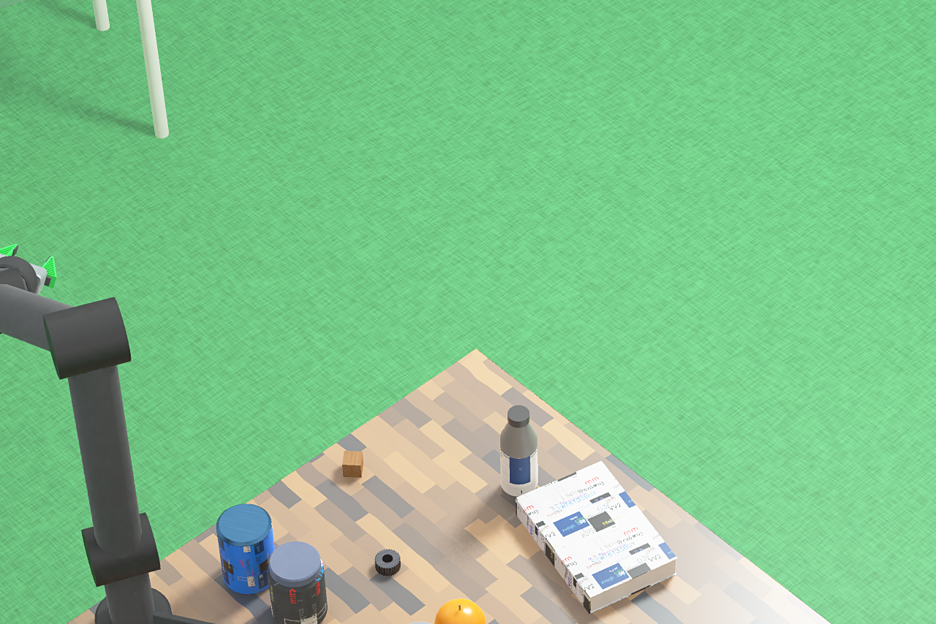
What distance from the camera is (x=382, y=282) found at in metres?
4.878

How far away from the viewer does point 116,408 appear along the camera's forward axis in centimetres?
303.7

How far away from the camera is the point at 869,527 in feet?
14.528

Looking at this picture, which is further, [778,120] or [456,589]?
[778,120]

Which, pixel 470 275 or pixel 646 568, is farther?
pixel 470 275

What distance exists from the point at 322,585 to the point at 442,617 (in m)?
0.165

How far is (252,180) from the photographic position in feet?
16.693

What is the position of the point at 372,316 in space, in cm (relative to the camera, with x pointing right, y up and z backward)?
(-17.9, -0.9, -481.4)

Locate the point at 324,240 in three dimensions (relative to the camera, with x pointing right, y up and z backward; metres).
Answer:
(-0.278, 0.138, -4.962)

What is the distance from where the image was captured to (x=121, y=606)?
10.953 feet

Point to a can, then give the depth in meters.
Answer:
(245, 547), 3.383 meters

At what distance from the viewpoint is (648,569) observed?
343.0 cm

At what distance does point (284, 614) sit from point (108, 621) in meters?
0.233

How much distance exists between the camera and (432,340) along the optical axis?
4.766 metres

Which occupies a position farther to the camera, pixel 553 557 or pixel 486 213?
pixel 486 213

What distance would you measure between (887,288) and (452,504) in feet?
5.064

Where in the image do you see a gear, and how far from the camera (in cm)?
(385,565), 346.7 cm

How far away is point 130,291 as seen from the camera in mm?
4874

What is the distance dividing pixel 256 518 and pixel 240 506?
3.1 centimetres
